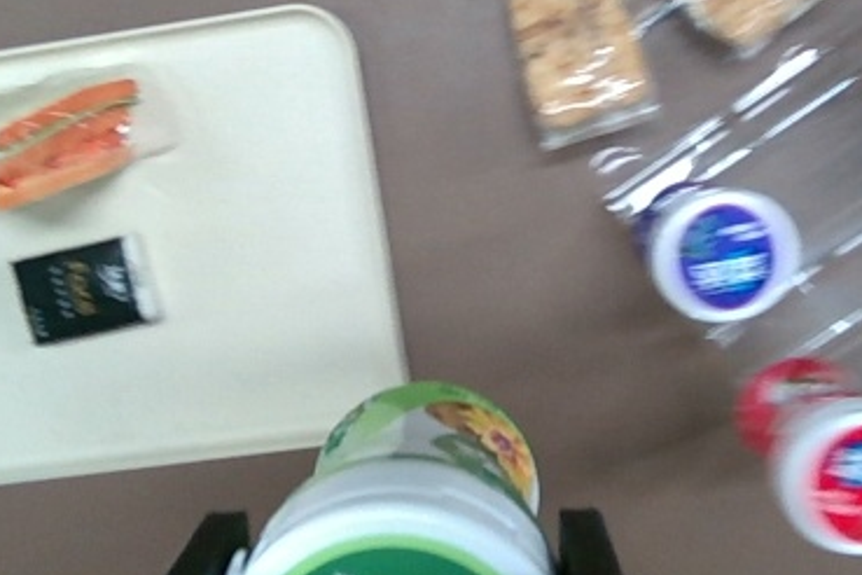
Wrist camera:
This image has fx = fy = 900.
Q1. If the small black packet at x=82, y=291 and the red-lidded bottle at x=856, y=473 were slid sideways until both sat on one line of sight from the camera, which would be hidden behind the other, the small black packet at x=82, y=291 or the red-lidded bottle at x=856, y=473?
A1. the small black packet

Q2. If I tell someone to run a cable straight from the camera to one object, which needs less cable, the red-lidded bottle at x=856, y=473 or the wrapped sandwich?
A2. the red-lidded bottle

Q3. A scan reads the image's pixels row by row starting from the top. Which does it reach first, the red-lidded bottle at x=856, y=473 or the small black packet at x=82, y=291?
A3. the small black packet

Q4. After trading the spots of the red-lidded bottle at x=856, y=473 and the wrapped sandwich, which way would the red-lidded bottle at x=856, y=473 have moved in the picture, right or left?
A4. left

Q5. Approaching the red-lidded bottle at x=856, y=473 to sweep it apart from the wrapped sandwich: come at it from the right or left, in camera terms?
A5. left

